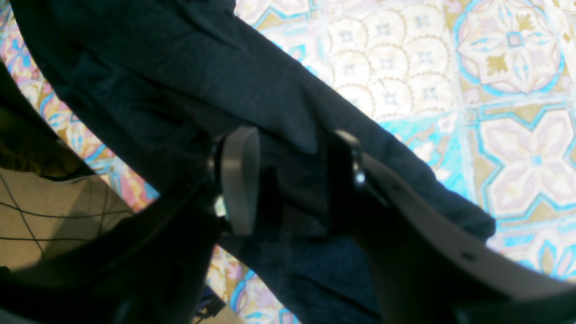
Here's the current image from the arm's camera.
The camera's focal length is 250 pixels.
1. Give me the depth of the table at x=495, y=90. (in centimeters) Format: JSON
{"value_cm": 17.7}
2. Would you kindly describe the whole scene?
A dark, wrinkled piece of fabric lies diagonally across a light surface decorated with blue, orange and yellow patterns. Two out-of-focus gripper fingers reach in from the bottom edge. At the lower left, past the edge of the surface, a brown floor with lines and some dark items can be seen.
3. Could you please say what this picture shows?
A dark piece of fabric lies spread over a surface with a colourful floral and geometric pattern, with blurry dark gripper fingers in the foreground.
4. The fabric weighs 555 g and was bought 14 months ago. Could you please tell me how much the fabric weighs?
555 g
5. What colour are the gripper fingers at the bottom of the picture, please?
Black or dark grey.
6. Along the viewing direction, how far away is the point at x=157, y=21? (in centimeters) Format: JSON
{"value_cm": 18.8}
